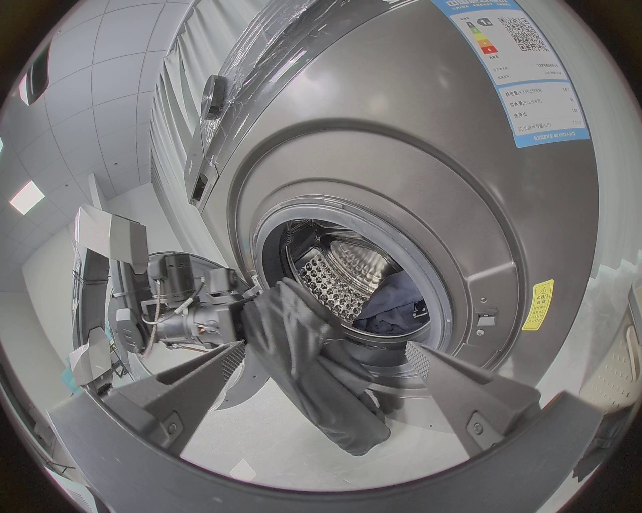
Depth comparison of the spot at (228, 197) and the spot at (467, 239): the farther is the spot at (228, 197).
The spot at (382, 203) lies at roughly 13.1 cm from the camera.
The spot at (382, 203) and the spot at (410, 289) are 29.8 cm apart.
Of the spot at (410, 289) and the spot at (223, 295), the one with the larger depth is the spot at (410, 289).
